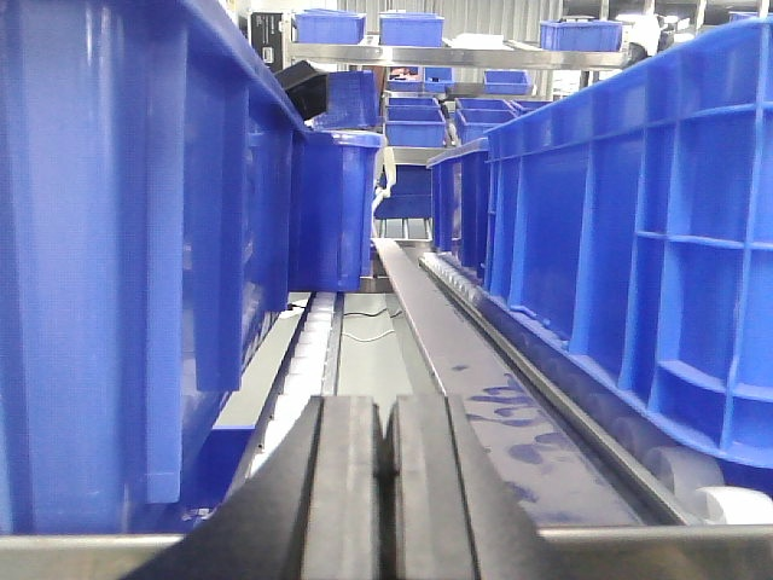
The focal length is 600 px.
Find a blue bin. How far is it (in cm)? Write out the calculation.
Pixel: (333, 181)
Edges: (324, 290), (342, 131)
Span in pixels = √((342 - 324)² + (290 - 131)²) = 160 px
Physical span ≈ 18.1 cm
Distance from the camera = focal length × physical span / span in pixels = 600 × 18.1 / 160 = 67.9 cm
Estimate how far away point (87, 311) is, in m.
0.173
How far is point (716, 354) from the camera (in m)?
0.230
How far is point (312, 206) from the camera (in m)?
0.681
